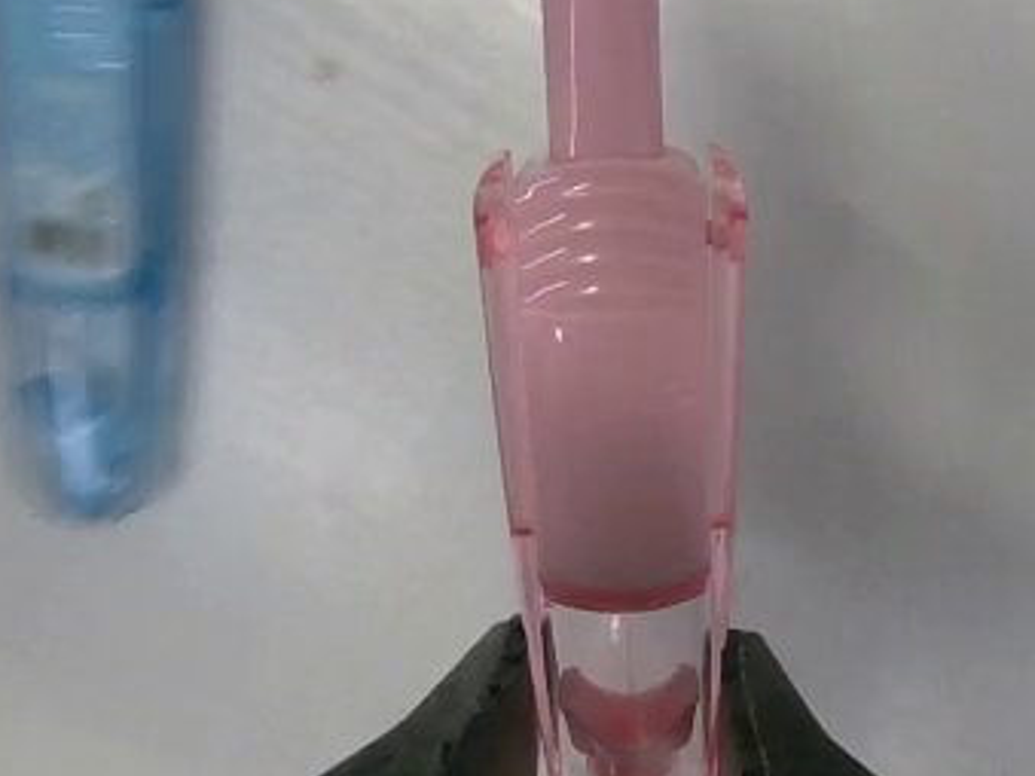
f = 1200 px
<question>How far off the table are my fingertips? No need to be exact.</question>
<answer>2 inches</answer>
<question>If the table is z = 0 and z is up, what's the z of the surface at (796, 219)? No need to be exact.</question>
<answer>0 inches</answer>
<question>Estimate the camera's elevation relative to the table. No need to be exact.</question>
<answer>7 inches</answer>
